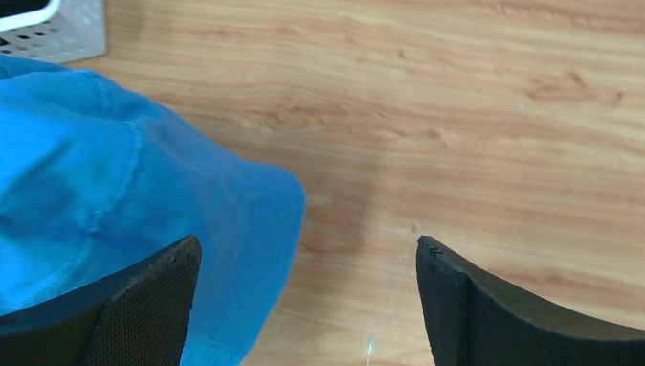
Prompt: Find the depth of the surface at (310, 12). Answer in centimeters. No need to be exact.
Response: 40 centimeters or so.

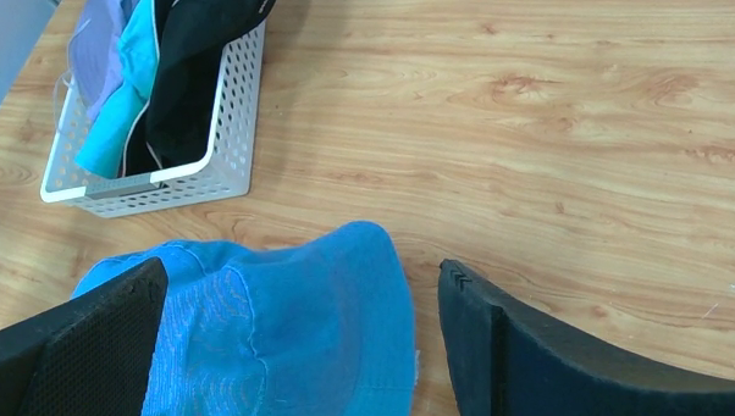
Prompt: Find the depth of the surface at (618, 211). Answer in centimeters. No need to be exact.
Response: 41 centimeters or so.

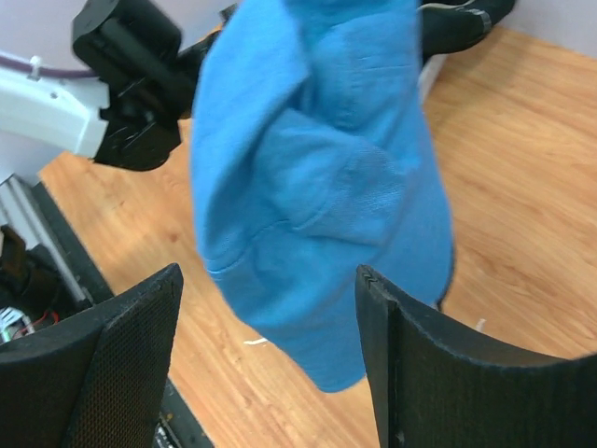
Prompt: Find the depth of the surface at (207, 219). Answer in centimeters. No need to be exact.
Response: 17 centimeters or so.

